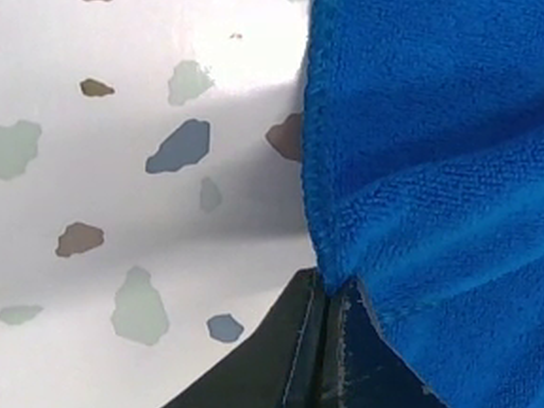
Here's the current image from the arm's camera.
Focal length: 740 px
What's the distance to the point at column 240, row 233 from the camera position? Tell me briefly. Estimated at 17.4 cm.
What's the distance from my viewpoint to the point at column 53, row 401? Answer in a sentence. I'd say 18.2 cm.
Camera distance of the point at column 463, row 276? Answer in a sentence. It's about 18.3 cm away.
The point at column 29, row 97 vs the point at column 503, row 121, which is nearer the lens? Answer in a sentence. The point at column 29, row 97 is in front.
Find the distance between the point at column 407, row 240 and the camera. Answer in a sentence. I'd say 16.8 cm.
